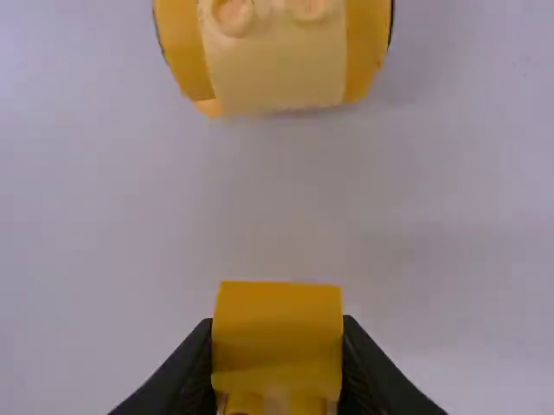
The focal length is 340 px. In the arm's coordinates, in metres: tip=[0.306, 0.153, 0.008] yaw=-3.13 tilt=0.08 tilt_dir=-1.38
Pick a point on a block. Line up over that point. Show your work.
Block: pixel (278, 337)
Where the gripper would land: (280, 335)
Offset right in the image ≈ 0.000 m
Offset up in the image ≈ 0.010 m
Image right, in the arm's axes = (cos(yaw), sin(yaw)) = (cos(-3.13), sin(-3.13)) = (-1.000, -0.012)
Image up, in the arm's axes = (-sin(yaw), cos(yaw)) = (0.012, -1.000)
Move = offset right × image right + offset up × image up = 0.000 × (-1.000, -0.012) + 0.010 × (0.012, -1.000) = (0.000, -0.010) m
Target = tip + move = (0.306, 0.153) + (0.000, -0.010) = (0.306, 0.143) m
Length of the move = √(0.000² + (-0.010)²) = 0.010 m
Lined up to begin with (within 0.02 m)? 0.010 < 0.02, so yes
